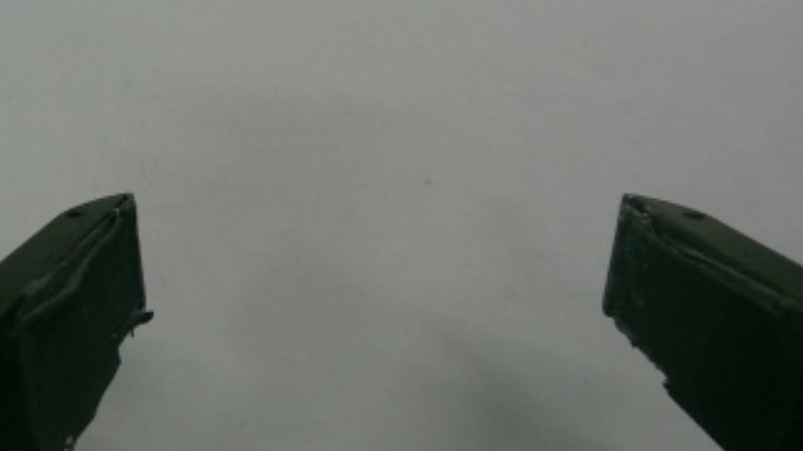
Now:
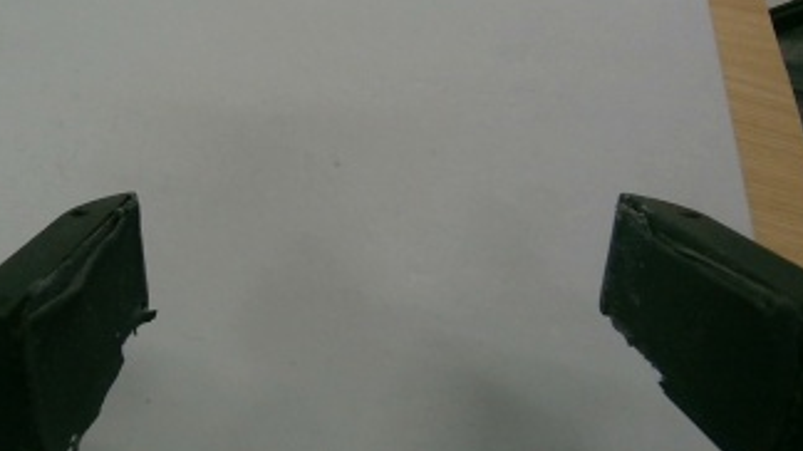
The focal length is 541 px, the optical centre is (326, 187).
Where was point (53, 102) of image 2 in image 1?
[132, 103]
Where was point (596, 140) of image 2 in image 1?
[695, 168]
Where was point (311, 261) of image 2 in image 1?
[403, 284]
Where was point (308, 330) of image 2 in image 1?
[403, 358]
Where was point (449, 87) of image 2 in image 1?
[540, 105]
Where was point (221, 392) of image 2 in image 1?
[316, 420]
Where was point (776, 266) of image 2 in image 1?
on the gripper
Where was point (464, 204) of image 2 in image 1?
[560, 231]
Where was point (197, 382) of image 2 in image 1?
[289, 408]
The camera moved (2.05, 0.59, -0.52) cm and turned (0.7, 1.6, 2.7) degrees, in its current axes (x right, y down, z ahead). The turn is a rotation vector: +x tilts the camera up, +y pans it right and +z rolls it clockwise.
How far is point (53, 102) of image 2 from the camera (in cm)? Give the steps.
In image 1: (132, 103)
Lens distortion: small
Without the rotation = (132, 103) rotated by (-0.7, -1.6, -2.7) degrees = (111, 119)
Shift in x = 111 - 53 = 58 px
Pixels from centre = 111 - 326 = -215 px
Depth = (focal length * move right - pixels from centre * move ahead) / shift = (541 * 2.05 - (-215) * (-0.52)) / 58 = (1109.05 - 111.8) / 58 = 997.25 / 58 = 17.2 cm
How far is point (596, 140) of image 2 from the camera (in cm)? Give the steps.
In image 1: (695, 168)
Lens distortion: small
Without the rotation = (695, 168) rotated by (-0.7, -1.6, -2.7) degrees = (672, 158)
Shift in x = 672 - 596 = 76 px
Pixels from centre = 672 - 326 = 346 px
Depth = (focal length * move right - pixels from centre * move ahead) / shift = (541 * 2.05 - 346 * (-0.52)) / 76 = (1109.05 - (-179.92)) / 76 = 1288.97 / 76 = 17.0 cm
